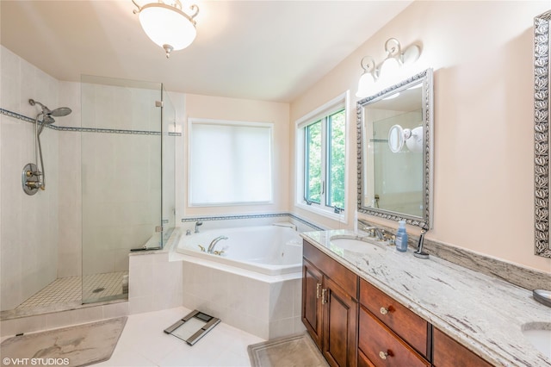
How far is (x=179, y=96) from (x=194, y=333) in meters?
2.64

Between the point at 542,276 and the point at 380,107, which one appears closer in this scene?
the point at 542,276

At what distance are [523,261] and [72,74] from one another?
3766 mm

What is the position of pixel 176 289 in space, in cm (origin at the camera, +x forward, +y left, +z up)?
(215, 95, -101)

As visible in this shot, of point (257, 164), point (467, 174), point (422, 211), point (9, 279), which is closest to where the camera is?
point (467, 174)

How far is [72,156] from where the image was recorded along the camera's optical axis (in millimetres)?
2609

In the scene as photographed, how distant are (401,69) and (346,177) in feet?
2.95

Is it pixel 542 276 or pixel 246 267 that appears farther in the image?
pixel 246 267

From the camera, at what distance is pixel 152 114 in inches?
97.5

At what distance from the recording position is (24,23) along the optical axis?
5.21 feet

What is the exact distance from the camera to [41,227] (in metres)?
2.33

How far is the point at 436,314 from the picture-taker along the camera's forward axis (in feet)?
2.30

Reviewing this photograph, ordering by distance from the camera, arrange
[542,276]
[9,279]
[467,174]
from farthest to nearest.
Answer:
[9,279], [467,174], [542,276]

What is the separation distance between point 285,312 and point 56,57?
9.82 ft

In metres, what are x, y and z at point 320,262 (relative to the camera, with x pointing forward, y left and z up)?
(1.46, -0.29, -0.51)

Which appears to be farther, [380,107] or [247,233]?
[247,233]

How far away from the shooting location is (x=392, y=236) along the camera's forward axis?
4.81 feet

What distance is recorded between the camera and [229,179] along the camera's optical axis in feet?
10.2

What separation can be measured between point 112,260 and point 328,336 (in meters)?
2.36

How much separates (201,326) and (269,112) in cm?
264

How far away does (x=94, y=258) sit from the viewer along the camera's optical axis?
2.34 m

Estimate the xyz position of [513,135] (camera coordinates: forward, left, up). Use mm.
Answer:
(921, -973, 195)

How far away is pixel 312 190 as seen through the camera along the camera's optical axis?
9.47 ft
